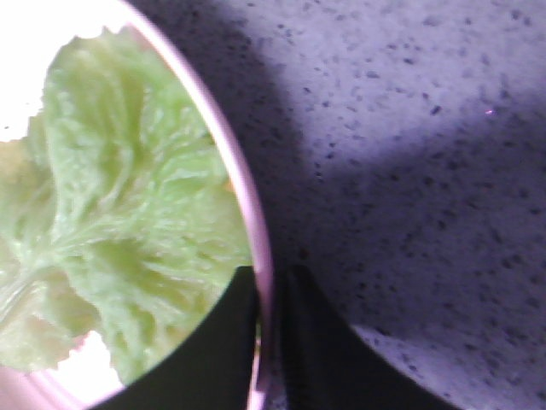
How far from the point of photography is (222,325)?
87 mm

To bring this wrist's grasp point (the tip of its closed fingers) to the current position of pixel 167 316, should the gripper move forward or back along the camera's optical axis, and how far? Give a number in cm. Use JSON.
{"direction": "forward", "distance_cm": 2.0}

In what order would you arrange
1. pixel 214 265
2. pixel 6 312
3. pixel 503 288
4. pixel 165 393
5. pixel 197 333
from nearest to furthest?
pixel 165 393 < pixel 197 333 < pixel 503 288 < pixel 214 265 < pixel 6 312

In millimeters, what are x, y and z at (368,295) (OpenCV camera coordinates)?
(28, 30, 124)

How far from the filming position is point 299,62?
0.406 ft

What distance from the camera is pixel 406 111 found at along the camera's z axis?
0.112 meters

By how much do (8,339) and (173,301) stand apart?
0.096 m

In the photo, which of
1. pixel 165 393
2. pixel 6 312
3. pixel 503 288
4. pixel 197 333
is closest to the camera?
pixel 165 393

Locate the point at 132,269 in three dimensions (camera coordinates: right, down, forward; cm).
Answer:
(-4.7, 2.5, 14.2)

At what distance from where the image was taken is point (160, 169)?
0.134 metres

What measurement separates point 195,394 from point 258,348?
4.5 cm

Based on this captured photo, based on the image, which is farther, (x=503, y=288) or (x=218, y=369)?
(x=503, y=288)

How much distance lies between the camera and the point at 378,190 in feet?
0.388

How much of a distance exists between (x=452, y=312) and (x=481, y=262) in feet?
0.052

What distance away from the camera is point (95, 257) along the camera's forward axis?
0.145 metres

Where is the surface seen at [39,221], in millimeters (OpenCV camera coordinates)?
(-87, 10, 159)

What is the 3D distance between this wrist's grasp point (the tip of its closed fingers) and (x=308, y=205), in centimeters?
3.0

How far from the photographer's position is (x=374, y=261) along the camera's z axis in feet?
0.400

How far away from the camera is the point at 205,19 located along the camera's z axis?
13.7 centimetres

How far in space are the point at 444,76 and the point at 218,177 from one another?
0.065m

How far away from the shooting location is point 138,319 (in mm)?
144

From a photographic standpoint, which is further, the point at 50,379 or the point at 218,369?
the point at 50,379

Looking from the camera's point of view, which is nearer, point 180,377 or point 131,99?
point 180,377

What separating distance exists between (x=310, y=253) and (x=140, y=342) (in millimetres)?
67

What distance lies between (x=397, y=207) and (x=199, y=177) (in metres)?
0.058

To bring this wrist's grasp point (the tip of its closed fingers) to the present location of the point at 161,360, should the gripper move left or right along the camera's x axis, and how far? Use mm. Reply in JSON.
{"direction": "left", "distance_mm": 19}

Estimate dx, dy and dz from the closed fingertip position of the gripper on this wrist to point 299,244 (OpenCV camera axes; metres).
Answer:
(0.008, -0.014, 0.012)
